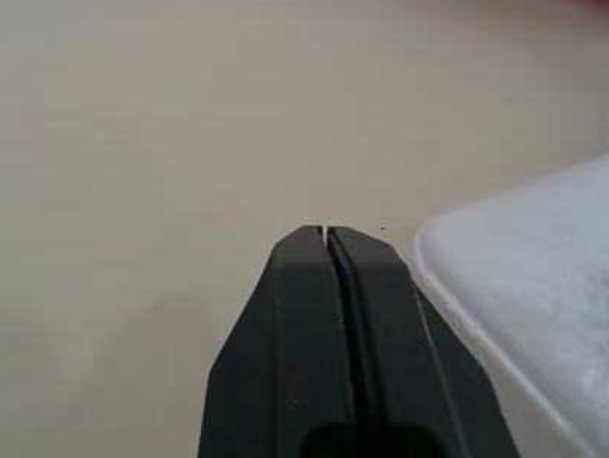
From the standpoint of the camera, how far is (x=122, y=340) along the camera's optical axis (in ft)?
0.407

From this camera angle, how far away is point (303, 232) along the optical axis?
0.297 feet

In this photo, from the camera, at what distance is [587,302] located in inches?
4.96

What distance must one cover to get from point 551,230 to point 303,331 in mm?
96

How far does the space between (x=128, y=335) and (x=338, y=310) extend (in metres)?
0.070

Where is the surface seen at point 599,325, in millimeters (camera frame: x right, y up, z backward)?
(60, -19, -122)

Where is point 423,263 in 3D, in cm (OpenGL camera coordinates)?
(2.6, -0.7, -13.1)

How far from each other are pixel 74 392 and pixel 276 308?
6.4 centimetres

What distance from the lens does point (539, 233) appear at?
5.54 inches

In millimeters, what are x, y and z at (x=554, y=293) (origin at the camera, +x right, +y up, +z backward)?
(53, -14, -127)

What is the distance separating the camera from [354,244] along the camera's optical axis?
8.5 cm

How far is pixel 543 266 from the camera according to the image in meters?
0.132

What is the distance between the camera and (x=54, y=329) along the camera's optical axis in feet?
0.406

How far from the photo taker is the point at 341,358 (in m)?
0.064

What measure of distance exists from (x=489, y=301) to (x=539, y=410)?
2.3cm

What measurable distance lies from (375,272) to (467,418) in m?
0.021

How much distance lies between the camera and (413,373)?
0.062 m
